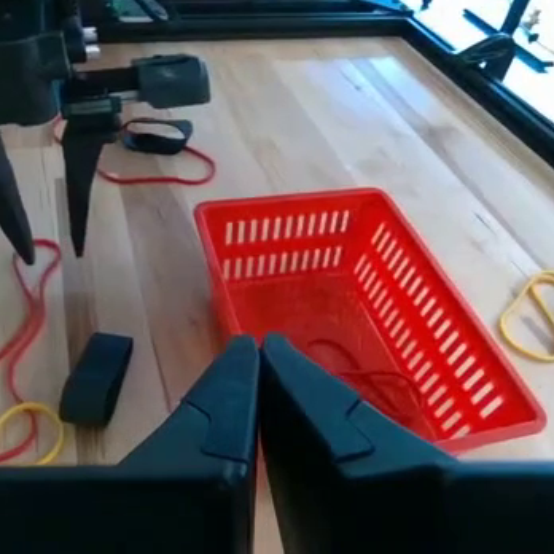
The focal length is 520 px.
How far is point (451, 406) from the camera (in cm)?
24.5
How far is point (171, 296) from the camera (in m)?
0.303
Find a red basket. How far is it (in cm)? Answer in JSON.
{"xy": [328, 277], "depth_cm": 31.9}
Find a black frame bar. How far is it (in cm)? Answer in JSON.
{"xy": [215, 18], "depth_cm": 56.4}
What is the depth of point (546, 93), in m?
2.524
